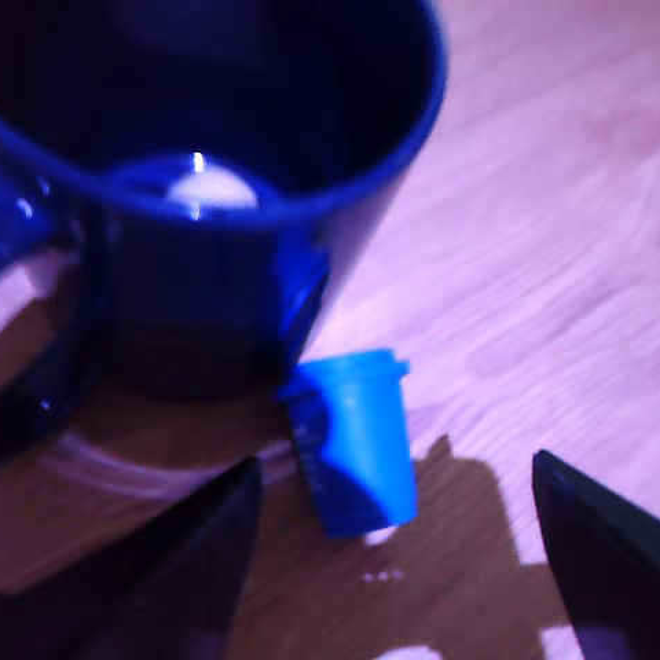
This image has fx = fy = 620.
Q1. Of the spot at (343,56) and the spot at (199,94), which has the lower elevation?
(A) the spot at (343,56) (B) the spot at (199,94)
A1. (B)

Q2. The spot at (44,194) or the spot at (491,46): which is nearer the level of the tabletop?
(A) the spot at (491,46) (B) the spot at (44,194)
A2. (A)

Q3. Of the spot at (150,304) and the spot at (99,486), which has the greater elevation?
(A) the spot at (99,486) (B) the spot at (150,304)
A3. (B)

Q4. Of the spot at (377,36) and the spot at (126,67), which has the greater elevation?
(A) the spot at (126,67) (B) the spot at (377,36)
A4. (B)

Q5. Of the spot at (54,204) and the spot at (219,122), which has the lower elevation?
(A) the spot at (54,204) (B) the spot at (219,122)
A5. (B)

